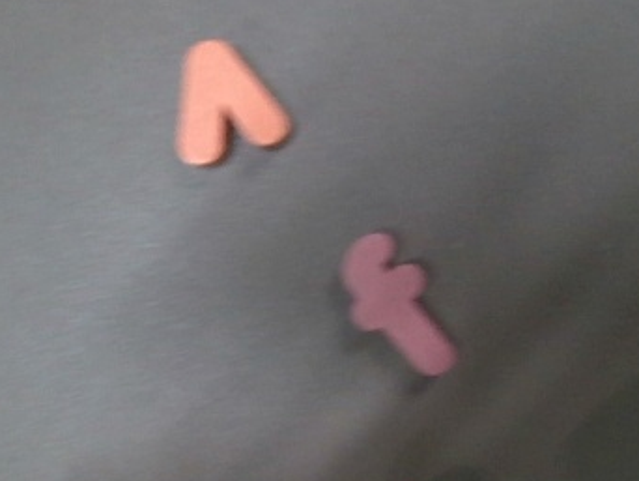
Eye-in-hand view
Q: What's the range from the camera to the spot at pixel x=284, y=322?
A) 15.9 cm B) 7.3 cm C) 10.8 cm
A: A) 15.9 cm
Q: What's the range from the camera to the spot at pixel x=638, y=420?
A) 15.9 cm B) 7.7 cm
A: A) 15.9 cm
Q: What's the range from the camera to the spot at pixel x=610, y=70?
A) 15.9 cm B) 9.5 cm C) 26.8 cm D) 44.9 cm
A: A) 15.9 cm
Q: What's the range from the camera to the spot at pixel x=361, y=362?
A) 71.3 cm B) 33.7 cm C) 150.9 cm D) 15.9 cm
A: D) 15.9 cm
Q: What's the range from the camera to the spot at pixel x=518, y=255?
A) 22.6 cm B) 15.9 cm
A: B) 15.9 cm
